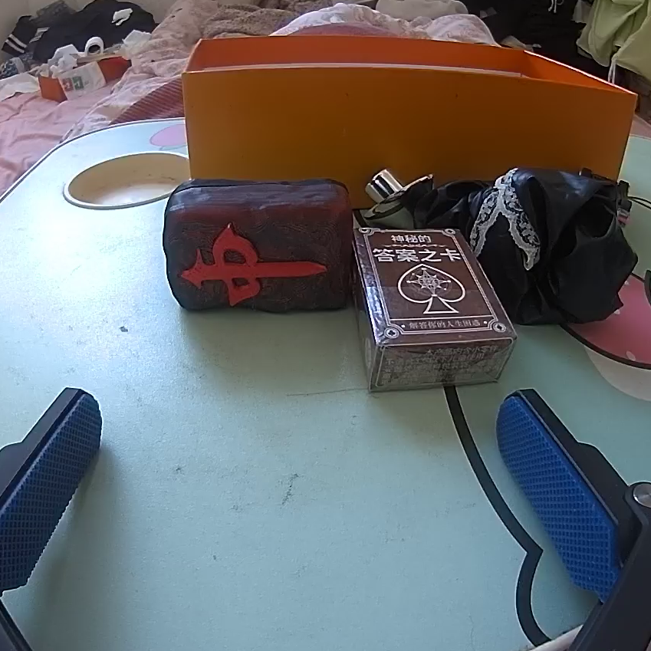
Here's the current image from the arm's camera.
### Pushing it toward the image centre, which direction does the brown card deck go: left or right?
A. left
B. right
A

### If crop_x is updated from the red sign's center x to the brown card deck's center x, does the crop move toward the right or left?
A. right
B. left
A

